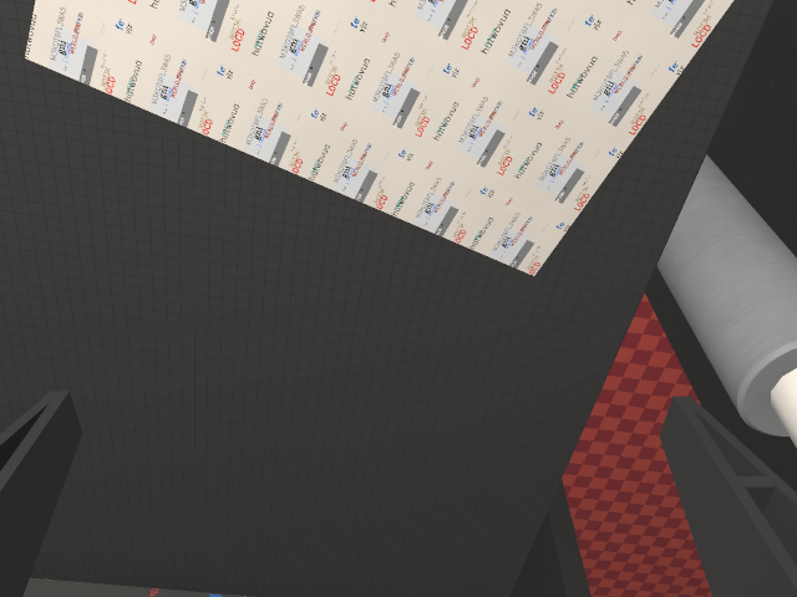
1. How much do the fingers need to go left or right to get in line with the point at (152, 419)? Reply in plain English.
My estimate is 163 millimetres to the left.
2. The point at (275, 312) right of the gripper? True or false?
False.
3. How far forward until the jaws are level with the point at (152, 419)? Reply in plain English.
It's 276 millimetres.
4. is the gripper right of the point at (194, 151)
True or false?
True.
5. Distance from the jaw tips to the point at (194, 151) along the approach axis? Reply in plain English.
276 millimetres in the pointing direction.
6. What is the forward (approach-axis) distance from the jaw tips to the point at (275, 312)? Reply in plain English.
275 millimetres.
